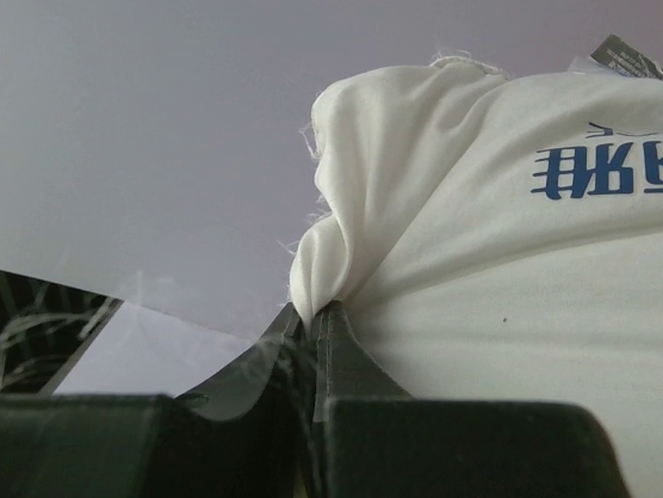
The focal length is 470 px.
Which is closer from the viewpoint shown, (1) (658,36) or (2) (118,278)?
(1) (658,36)

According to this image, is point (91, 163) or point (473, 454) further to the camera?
point (91, 163)

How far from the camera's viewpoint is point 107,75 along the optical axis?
1.532 ft

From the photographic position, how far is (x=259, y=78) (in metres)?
0.439

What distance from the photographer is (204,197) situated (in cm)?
55.0

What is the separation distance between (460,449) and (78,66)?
54.2 cm

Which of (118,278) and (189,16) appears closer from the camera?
(189,16)

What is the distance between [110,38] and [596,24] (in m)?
0.428

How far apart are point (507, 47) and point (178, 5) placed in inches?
11.27

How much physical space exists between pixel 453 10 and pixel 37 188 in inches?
20.46

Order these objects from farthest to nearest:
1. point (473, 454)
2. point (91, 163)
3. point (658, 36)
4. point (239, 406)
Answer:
point (91, 163) → point (658, 36) → point (239, 406) → point (473, 454)

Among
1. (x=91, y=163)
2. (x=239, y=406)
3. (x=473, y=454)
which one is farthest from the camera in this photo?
(x=91, y=163)

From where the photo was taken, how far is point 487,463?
0.030 m

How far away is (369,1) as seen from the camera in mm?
383

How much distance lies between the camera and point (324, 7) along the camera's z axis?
38.8 cm

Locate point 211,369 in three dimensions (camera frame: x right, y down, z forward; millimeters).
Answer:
(-169, 170, 658)

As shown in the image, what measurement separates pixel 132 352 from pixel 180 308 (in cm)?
8.7

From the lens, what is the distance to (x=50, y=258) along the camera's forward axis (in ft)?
2.150

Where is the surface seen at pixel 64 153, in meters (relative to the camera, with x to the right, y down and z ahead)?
(-0.308, -0.110, 0.537)

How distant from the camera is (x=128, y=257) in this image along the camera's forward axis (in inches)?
24.76

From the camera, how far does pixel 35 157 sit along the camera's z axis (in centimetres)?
54.6

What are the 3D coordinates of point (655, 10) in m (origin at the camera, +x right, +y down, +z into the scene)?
(0.252, -0.185, 0.359)

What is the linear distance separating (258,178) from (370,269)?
0.378m
